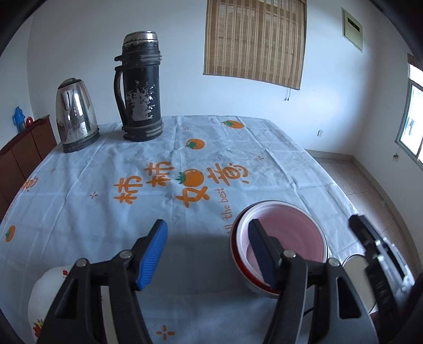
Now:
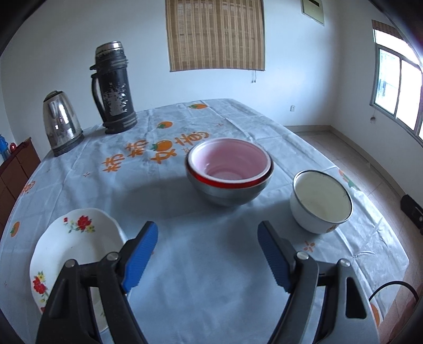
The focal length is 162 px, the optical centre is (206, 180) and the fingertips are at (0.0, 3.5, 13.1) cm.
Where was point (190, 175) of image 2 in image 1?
[232, 258]
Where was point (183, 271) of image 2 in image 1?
out of view
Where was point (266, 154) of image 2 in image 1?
[321, 235]
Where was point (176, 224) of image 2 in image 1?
[203, 303]
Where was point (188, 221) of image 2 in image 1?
[218, 301]
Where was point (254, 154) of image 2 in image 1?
[308, 230]
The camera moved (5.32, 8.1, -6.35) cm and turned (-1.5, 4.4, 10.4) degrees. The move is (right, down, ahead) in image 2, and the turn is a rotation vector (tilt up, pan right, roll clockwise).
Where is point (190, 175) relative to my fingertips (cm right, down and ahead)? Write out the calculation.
In image 1: (232, 258)
Lens distortion: too large to triangulate
Depth by eye ~ 20.9 cm
Right of the camera = (x - centre x) * depth / focal length = (190 - 206) * 20.9 / 162 = -2.1 cm
Down from the camera = (y - centre y) * depth / focal length = (175 - 180) * 20.9 / 162 = -0.6 cm
Offset = (right, down, depth) - fingertips = (-2.1, -0.6, 20.9) - (0.0, 3.5, 13.1) = (-2.1, -4.1, 7.8) cm
Between the fingers? no
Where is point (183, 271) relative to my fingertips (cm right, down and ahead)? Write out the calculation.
In image 1: out of view, so can't triangulate
Depth by eye ~ 16.7 cm
Right of the camera ~ -2.7 cm
Down from the camera ~ 10.6 cm
Offset = (right, down, depth) - fingertips = (-2.7, 10.6, 16.7) - (0.0, 3.5, 13.1) = (-2.7, 7.1, 3.6) cm
Between the fingers? no
